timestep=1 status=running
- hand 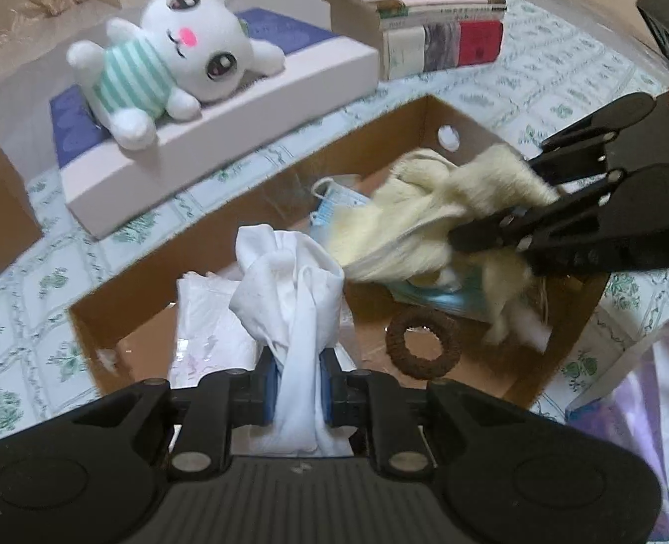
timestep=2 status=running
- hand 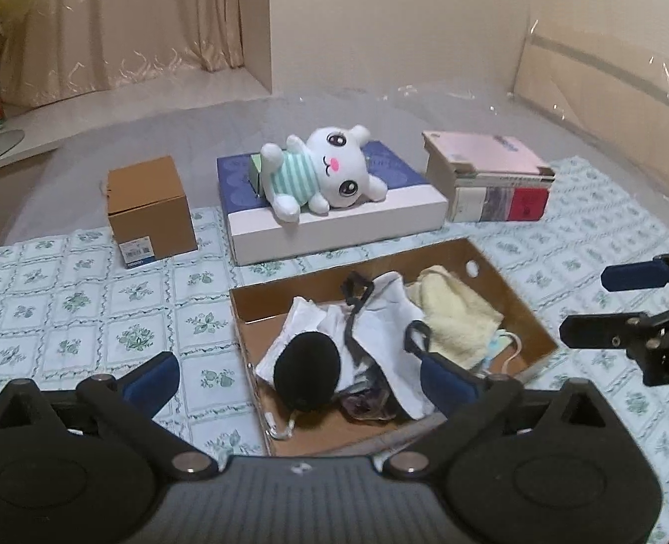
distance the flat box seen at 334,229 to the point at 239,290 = 20 centimetres
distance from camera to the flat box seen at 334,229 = 56 centimetres
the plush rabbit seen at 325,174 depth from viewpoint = 52 centimetres
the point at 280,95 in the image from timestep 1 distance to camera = 33 centimetres
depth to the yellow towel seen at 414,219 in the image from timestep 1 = 21 centimetres
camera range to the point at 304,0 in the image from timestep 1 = 61 centimetres
